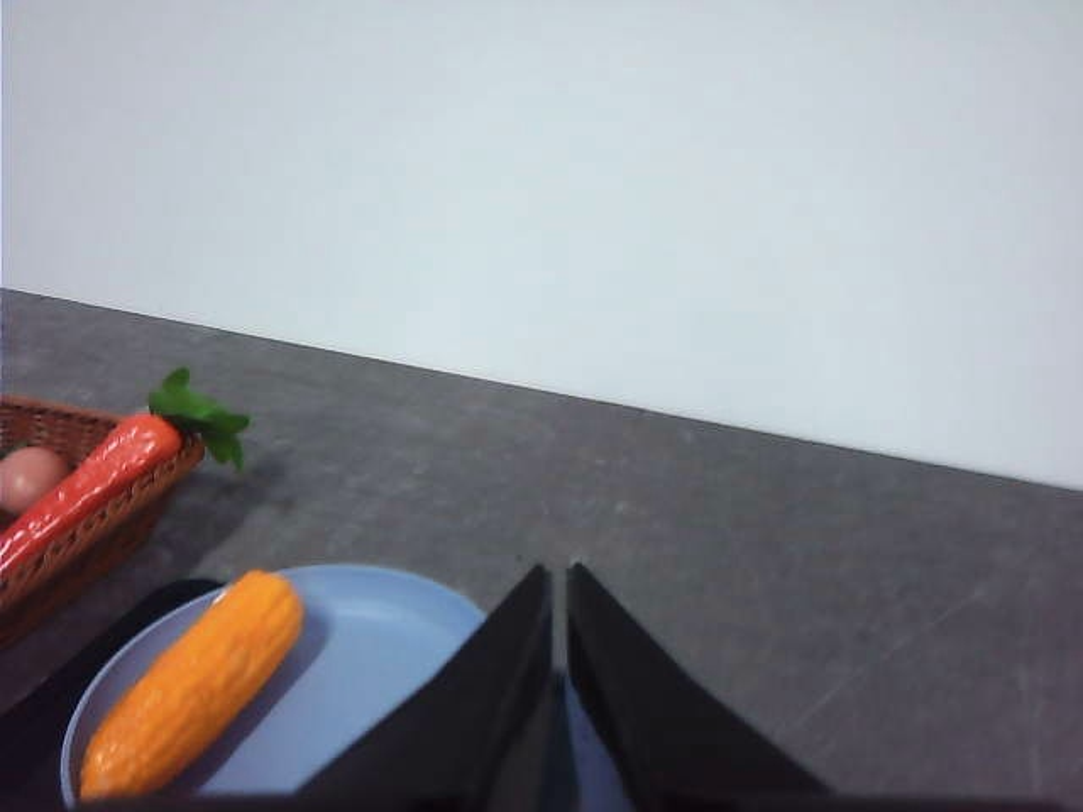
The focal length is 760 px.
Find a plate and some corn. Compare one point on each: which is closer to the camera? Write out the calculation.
Plate: at (362, 679), depth ≈ 40.7 cm
Corn: at (190, 682), depth ≈ 34.0 cm
Comparison: 34.0 < 40.7
Answer: corn
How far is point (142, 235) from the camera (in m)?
0.850
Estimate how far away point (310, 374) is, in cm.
78.0
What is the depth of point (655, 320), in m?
0.736
